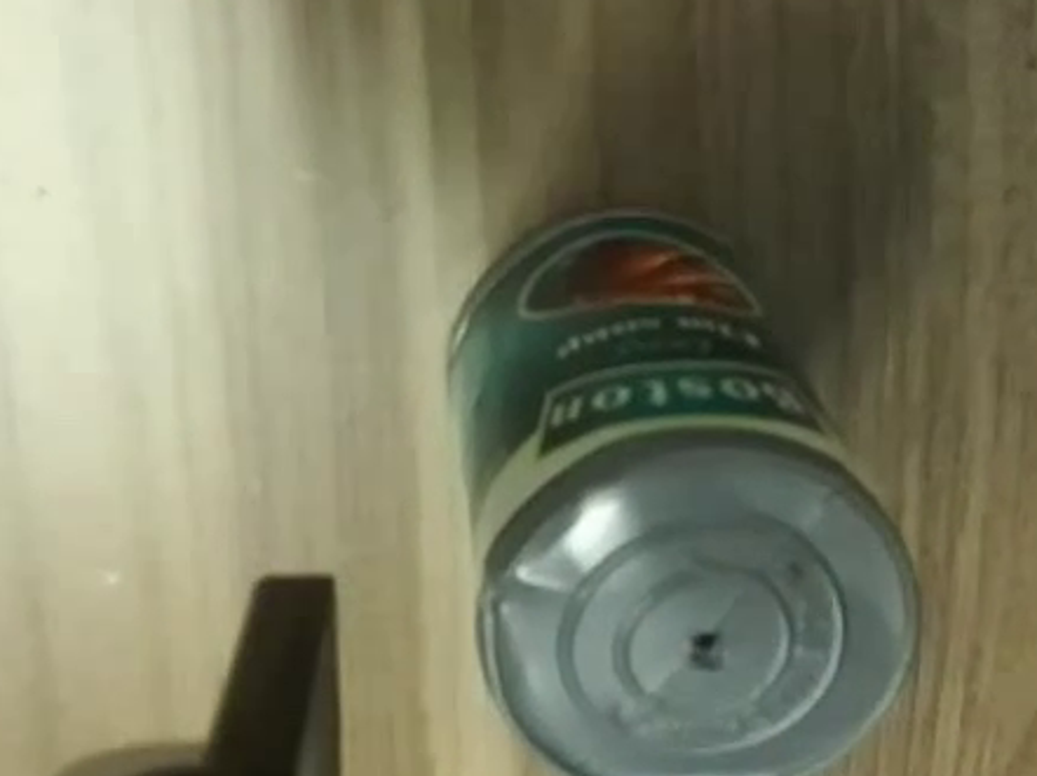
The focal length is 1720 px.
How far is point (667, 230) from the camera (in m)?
0.214
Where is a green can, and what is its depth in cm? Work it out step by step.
Position in the image: (690, 509)
Edge pixels: (476, 624), (823, 413)
Span in pixels = √((823 − 476)² + (624 − 413)²) = 406 px
Real span ≈ 4.1 cm
Depth = focal length × real span / span in pixels = 1720 × 4.1 / 406 = 17.4 cm
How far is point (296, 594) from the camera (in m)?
0.148
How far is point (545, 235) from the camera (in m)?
0.218
